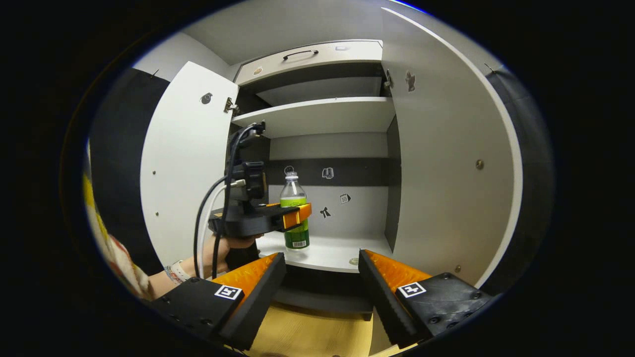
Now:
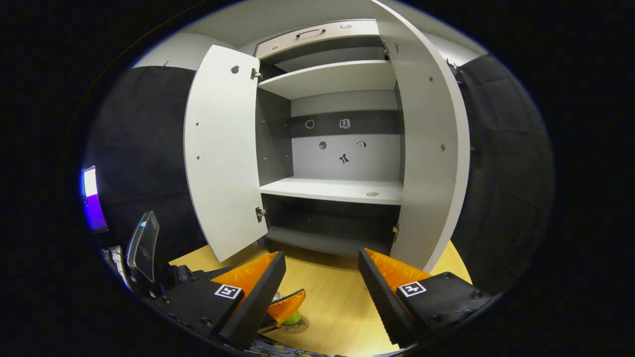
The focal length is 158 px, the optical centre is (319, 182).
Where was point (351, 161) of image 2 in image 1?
[333, 216]
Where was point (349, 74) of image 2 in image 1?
[340, 115]
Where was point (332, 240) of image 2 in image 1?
[310, 298]
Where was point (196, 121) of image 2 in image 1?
[152, 168]
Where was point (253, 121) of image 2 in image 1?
[222, 167]
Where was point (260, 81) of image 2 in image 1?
[235, 115]
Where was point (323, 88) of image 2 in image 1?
[307, 129]
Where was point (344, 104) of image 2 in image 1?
[329, 149]
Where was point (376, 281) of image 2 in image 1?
on the gripper
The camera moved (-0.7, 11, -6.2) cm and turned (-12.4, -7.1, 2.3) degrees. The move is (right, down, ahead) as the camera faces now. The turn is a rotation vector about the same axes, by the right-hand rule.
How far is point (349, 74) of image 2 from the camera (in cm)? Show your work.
In image 1: (340, 115)
Lens distortion: too large to triangulate
Depth ~ 40.6 cm
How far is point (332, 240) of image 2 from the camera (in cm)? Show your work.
In image 1: (310, 298)
Lens distortion: too large to triangulate
Depth ~ 55.4 cm
